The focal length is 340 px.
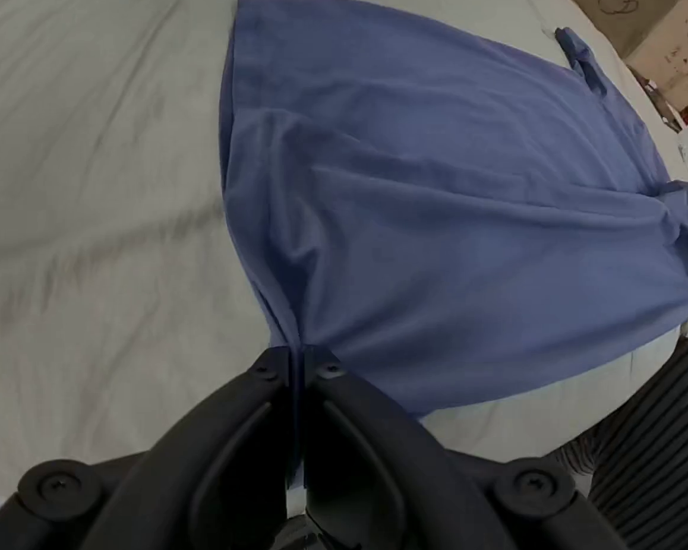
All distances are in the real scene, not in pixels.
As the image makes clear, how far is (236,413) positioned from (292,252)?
10.0cm

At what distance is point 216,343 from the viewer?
149 millimetres

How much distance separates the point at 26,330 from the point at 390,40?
1.070 ft

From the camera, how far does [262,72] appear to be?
192mm

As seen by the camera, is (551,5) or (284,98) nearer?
(284,98)

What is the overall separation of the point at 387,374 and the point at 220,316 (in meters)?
0.087

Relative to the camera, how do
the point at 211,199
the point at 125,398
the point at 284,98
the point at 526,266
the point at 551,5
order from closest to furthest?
the point at 125,398, the point at 211,199, the point at 284,98, the point at 526,266, the point at 551,5

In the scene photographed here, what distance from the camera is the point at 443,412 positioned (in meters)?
0.175

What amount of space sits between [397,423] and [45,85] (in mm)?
276

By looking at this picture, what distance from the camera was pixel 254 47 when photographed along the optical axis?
7.73 inches

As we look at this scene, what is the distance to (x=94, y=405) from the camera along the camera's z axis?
122 mm

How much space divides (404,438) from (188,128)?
0.616 ft

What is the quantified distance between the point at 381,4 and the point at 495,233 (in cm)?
24.9

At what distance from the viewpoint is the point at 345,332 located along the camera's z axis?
165mm

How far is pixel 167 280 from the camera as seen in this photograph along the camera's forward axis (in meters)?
0.148

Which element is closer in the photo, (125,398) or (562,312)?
(125,398)

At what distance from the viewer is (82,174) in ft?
0.468

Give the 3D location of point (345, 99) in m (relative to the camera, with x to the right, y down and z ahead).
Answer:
(0.003, -0.115, 0.203)

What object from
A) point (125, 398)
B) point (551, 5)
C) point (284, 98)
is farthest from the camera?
point (551, 5)

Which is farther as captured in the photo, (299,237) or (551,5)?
(551,5)

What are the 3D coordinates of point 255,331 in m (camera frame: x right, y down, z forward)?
(-0.041, 0.027, 0.156)

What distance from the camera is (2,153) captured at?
12.5 centimetres

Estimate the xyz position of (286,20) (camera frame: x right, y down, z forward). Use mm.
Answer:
(-40, -199, 211)
